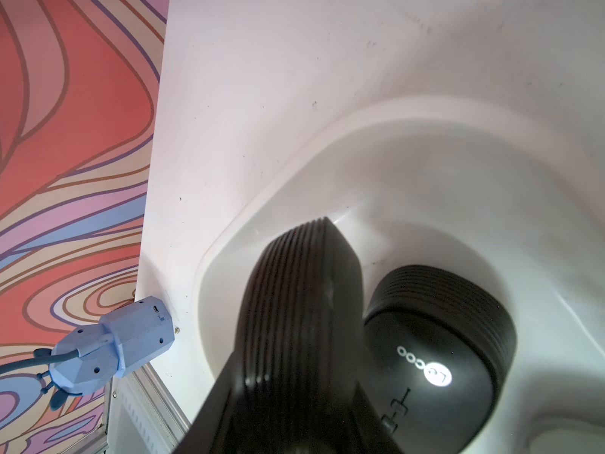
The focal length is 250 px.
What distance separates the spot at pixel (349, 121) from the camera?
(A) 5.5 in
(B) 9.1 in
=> (A)
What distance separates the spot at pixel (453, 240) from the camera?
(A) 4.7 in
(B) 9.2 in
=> (A)
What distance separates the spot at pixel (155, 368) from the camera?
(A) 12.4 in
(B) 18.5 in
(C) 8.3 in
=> (A)
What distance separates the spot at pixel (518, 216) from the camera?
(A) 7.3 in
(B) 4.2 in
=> (B)
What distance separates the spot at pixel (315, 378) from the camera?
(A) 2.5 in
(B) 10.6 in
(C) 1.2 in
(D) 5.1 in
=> (A)
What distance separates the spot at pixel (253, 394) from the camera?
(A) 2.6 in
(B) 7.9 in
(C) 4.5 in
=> (A)
